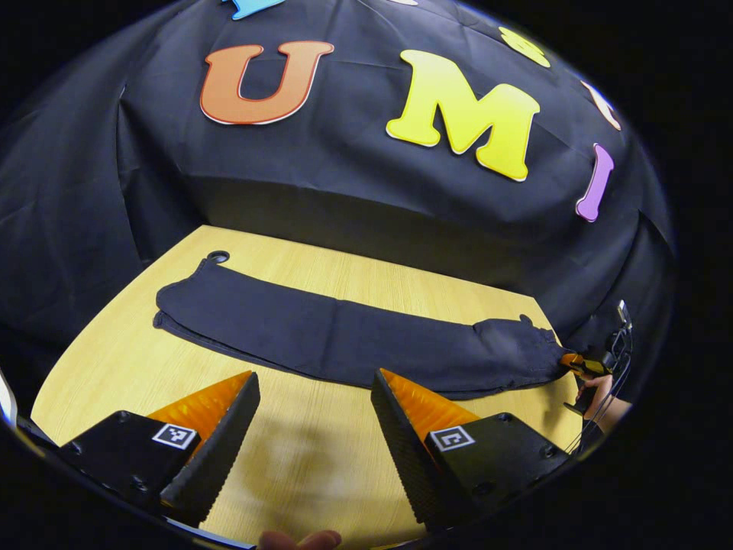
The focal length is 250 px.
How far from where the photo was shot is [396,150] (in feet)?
1.364

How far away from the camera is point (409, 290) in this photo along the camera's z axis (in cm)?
56.4

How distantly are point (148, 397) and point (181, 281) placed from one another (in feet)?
0.850

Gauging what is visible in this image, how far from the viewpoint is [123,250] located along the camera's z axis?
0.454 meters

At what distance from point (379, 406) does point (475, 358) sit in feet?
1.178

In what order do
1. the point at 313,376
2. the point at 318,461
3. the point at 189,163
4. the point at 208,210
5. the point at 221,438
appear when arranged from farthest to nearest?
the point at 208,210 > the point at 189,163 > the point at 313,376 > the point at 318,461 > the point at 221,438

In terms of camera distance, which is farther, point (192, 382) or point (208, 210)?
point (208, 210)

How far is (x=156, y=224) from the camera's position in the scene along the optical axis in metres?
0.516

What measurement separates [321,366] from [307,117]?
510 millimetres

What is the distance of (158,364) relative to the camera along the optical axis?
0.232 m

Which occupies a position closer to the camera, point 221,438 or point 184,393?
point 221,438

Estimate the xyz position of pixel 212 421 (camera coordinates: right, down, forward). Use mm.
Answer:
(-63, 73, 71)

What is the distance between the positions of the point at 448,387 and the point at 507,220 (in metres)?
0.419

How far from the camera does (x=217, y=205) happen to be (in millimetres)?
514

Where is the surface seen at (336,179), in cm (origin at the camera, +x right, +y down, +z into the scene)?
(-5.5, -22.1, 45.9)

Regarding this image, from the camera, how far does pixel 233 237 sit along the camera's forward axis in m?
0.565

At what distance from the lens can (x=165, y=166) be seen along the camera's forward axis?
411 mm

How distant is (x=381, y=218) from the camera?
0.526m

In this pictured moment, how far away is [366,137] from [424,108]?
5.45 inches

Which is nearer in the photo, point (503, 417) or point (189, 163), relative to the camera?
point (503, 417)

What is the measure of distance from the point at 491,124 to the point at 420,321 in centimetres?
48.6

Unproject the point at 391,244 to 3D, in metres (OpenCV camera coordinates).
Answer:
(0.062, -0.085, 0.587)

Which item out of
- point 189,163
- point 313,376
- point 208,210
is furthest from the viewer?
point 208,210
